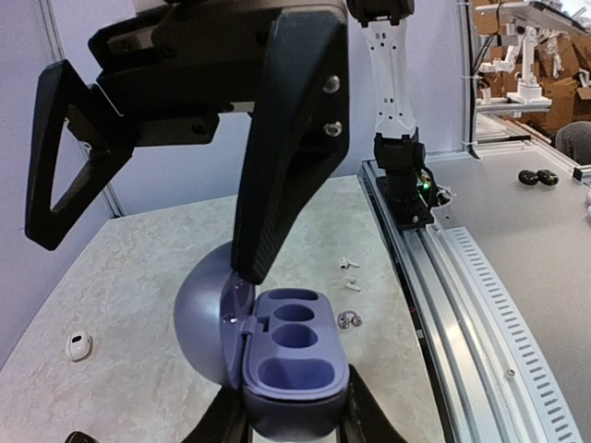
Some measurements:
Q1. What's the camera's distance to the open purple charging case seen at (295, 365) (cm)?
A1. Approximately 7 cm.

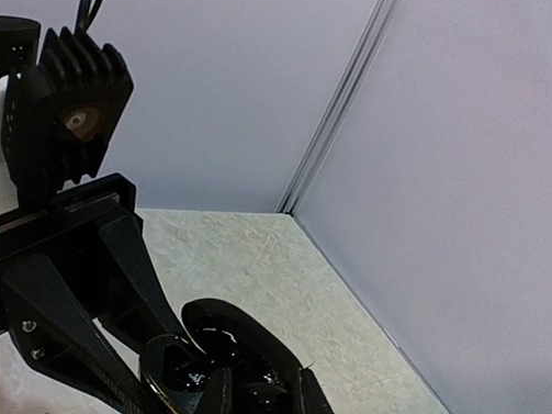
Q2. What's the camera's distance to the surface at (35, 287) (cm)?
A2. Approximately 11 cm.

